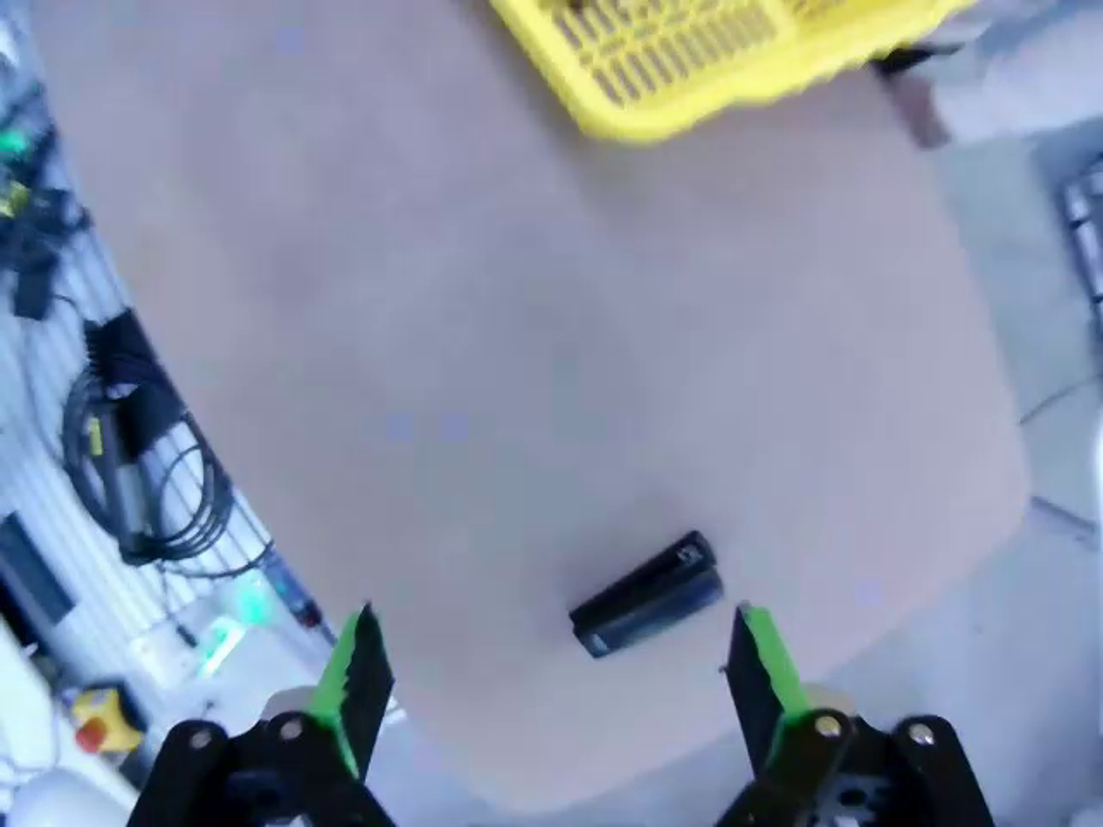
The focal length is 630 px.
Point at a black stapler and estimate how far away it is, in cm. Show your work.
Position in the image: (647, 595)
Endpoints: (585, 645), (714, 558)
Apparent span = √((714 − 585)² + (645 − 558)²) = 156 px
True span ≈ 11.2 cm
Distance = focal length × true span / apparent span = 630 × 11.2 / 156 = 45.2 cm
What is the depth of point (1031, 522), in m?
1.514
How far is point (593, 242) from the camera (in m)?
0.414
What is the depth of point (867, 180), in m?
0.408
